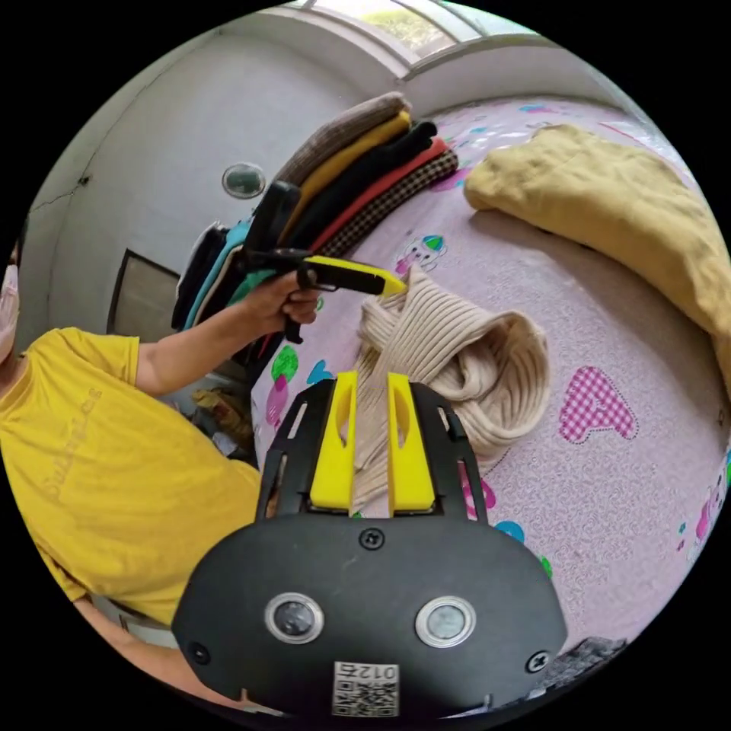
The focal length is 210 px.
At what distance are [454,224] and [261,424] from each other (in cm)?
71.4

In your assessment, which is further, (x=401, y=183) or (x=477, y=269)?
(x=401, y=183)

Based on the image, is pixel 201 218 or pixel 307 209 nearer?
pixel 307 209

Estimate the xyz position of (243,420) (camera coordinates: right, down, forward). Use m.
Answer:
(-1.456, 0.569, 2.238)

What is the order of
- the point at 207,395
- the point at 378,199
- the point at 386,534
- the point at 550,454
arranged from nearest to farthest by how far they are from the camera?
the point at 386,534, the point at 550,454, the point at 378,199, the point at 207,395

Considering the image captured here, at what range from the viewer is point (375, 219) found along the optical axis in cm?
53.8

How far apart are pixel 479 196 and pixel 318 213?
1.399ft

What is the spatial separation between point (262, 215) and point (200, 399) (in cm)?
249.5

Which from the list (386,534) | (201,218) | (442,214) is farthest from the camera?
(201,218)

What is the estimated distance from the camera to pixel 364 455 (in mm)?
305

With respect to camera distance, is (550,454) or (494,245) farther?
(494,245)

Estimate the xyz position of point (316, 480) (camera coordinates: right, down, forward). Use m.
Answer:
(-0.017, 0.035, 0.064)

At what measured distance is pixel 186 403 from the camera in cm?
210.9

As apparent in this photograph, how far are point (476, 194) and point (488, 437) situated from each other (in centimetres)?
40.1

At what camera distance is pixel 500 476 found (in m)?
0.189

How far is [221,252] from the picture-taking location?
1.718 ft

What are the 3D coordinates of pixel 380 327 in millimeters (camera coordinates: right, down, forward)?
(20, -69, 319)

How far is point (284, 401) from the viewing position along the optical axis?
0.541 meters

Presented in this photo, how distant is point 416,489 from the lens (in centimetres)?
6.2

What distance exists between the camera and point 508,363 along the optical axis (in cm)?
21.4

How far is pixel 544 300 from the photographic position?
0.209 meters

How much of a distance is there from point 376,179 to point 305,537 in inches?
27.45

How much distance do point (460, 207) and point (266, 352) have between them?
0.742m
